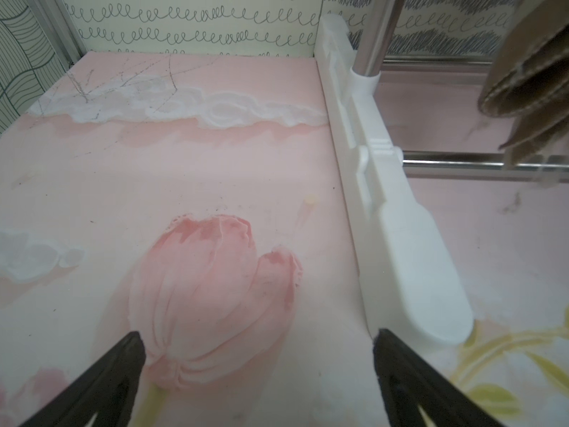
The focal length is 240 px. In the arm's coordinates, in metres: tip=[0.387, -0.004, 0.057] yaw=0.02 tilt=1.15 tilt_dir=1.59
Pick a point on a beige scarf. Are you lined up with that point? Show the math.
Beige scarf: at (525, 77)
Where the gripper would land, going straight down: (259, 364)
Offset right in the image ≈ 0.134 m
Offset up in the image ≈ 0.102 m
Image right, in the arm's axes = (cos(yaw), sin(yaw)) = (cos(0.02), sin(0.02)) = (1.000, 0.020)
Image up, in the arm's axes = (-sin(yaw), cos(yaw)) = (-0.020, 1.000)
Move = offset right × image right + offset up × image up = 0.134 × (1.000, 0.020) + 0.102 × (-0.020, 1.000) = (0.132, 0.105) m
Target = tip + move = (0.387, -0.004) + (0.132, 0.105) = (0.519, 0.101) m
Length of the move = √(0.132² + 0.105²) = 0.169 m
Lined up (within 0.02 m)? 0.169 ≥ 0.02, so no
